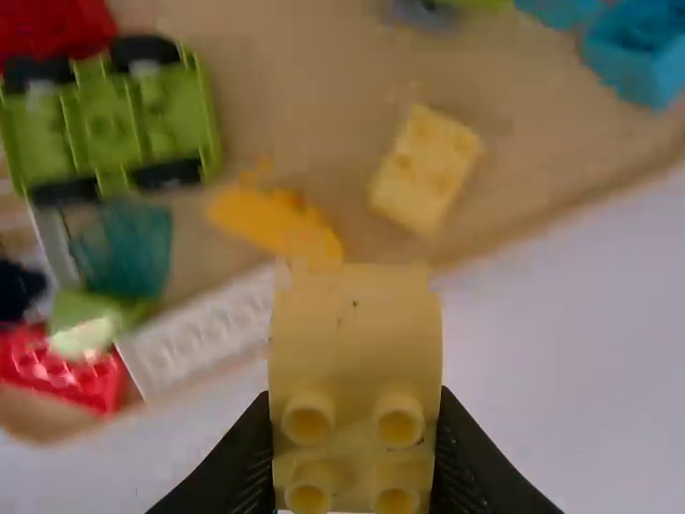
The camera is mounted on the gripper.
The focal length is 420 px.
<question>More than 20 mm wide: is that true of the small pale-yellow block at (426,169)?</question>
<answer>Yes</answer>
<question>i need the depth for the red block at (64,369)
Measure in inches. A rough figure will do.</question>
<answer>Around 8 in</answer>
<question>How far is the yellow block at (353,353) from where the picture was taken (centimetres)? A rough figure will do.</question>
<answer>Around 8 cm</answer>
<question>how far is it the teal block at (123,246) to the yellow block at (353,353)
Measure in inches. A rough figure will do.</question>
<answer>Around 6 in</answer>
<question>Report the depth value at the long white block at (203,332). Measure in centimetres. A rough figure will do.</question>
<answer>Around 19 cm</answer>
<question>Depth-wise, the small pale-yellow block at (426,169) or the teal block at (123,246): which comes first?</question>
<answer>The small pale-yellow block</answer>
